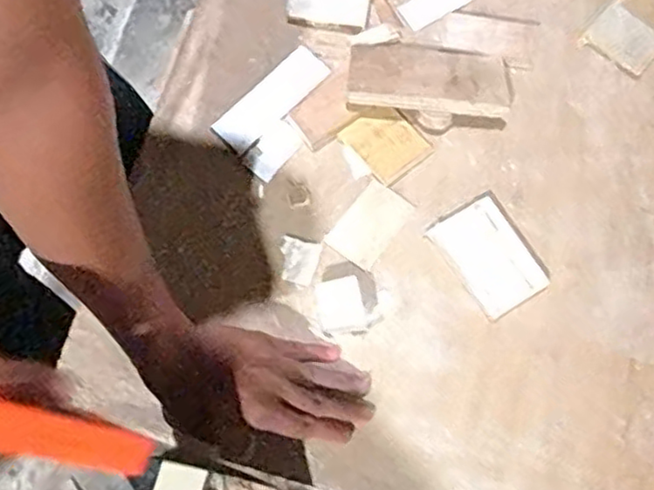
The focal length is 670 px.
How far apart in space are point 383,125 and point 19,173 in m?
0.362

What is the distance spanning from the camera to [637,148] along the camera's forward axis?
61.9cm

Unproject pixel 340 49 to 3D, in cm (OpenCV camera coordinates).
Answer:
(1.4, -19.4, 66.0)

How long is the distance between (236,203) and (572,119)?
33.4cm

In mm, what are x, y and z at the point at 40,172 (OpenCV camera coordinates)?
(-149, -38, 355)

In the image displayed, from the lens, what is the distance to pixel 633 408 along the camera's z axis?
0.555 meters

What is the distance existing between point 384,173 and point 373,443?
24.3cm

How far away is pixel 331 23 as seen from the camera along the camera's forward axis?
66.9 centimetres

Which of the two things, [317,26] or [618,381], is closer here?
[618,381]

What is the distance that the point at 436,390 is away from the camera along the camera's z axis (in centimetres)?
56.9

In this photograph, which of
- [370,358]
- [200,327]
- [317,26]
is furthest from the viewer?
[317,26]

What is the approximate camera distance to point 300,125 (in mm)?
632

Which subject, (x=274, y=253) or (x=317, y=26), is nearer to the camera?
(x=274, y=253)

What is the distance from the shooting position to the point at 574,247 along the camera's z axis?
0.597 meters

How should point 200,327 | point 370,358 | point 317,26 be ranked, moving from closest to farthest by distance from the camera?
1. point 200,327
2. point 370,358
3. point 317,26

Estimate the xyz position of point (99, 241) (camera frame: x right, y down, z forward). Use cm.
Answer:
(-13.4, -0.2, 40.1)

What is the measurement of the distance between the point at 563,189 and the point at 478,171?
8.0 cm

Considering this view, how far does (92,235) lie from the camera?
395 millimetres

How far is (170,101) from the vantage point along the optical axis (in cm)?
65.5

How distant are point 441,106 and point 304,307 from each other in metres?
0.222

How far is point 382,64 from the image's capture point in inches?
24.32

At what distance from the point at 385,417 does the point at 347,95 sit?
28.7 cm

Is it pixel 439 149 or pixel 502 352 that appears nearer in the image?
pixel 502 352
